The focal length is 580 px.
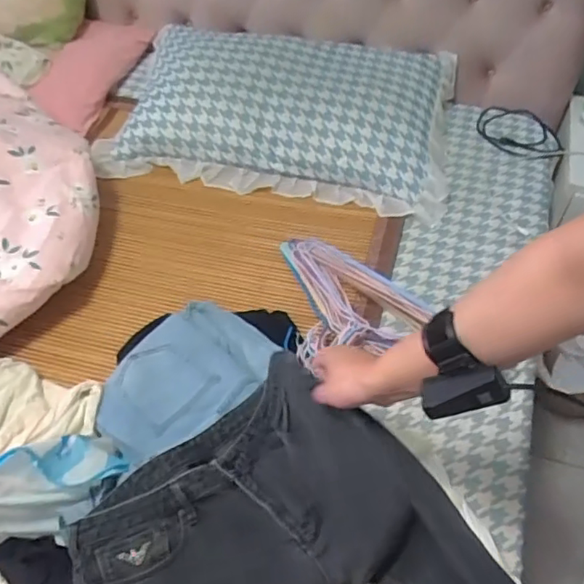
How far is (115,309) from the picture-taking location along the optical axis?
105.5 centimetres

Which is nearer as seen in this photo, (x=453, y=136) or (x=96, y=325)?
(x=96, y=325)

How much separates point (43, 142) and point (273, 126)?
46.0 centimetres

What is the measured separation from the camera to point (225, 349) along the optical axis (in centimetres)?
92.0

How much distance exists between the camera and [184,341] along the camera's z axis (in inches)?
36.19

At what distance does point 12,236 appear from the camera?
3.267 feet

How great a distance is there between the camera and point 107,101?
1.464 m

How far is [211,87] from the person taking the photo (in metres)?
1.272

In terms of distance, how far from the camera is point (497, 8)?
51.29 inches

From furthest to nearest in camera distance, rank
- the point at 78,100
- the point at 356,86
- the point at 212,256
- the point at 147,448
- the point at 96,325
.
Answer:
the point at 78,100 > the point at 356,86 > the point at 212,256 > the point at 96,325 > the point at 147,448

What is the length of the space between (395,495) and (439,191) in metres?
0.765

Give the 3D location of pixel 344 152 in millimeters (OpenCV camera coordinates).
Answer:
(110, -291, 1203)

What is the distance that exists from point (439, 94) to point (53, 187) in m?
0.866

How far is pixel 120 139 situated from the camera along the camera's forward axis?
132.6cm

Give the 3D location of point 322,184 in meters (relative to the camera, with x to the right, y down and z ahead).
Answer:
(0.066, -0.231, 1.235)

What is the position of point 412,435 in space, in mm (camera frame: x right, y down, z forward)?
(180, 215, 865)

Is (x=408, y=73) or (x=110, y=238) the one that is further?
(x=408, y=73)

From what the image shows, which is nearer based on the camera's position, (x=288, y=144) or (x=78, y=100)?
(x=288, y=144)

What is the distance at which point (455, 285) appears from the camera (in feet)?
3.498

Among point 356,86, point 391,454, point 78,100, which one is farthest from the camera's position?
point 78,100

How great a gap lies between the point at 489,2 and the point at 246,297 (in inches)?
34.65

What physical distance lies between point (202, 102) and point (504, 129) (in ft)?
2.292

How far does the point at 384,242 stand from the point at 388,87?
37.4cm
